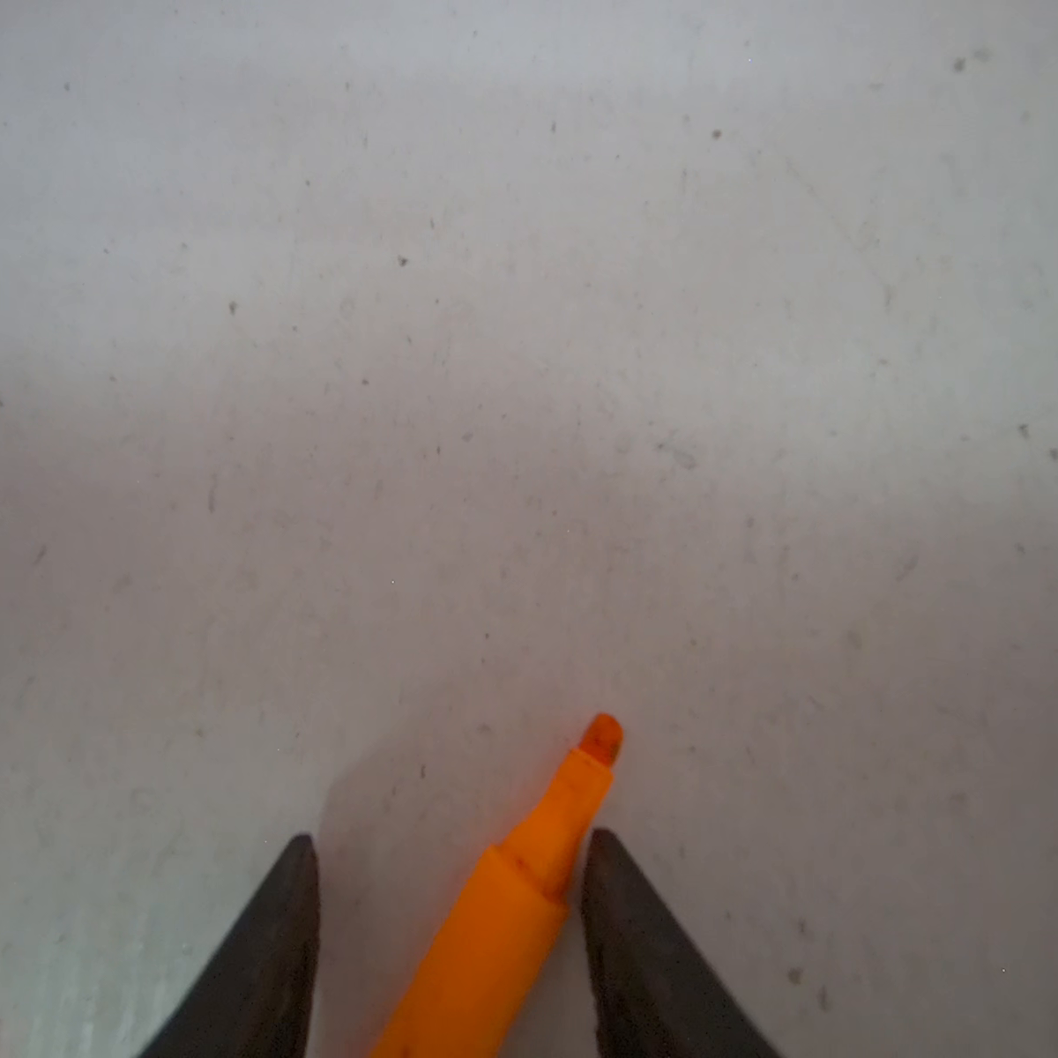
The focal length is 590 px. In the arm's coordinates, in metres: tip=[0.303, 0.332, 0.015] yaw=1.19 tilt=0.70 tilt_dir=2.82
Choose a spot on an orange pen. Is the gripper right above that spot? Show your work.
Orange pen: pixel (509, 924)
Going straight down, the gripper lands at: (452, 853)
Offset right in the picture: about 0.010 m
Offset up in the picture: about -0.007 m
Picture right, in the arm's axes = (cos(yaw), sin(yaw)) = (cos(1.19), sin(1.19)) = (0.372, 0.928)
Picture up, in the arm's axes = (-sin(yaw), cos(yaw)) = (-0.928, 0.372)
Move = offset right * picture right + offset up * picture up = 0.010 * (0.372, 0.928) + (-0.007) * (-0.928, 0.372) = (0.010, 0.007) m
Goal = tip + move = (0.303, 0.332) + (0.010, 0.007) = (0.313, 0.339) m
Length of the move = sqrt(0.010^2 + 0.007^2) = 0.012 m
Lined up (within 0.02 m)? 0.012 < 0.02, so yes
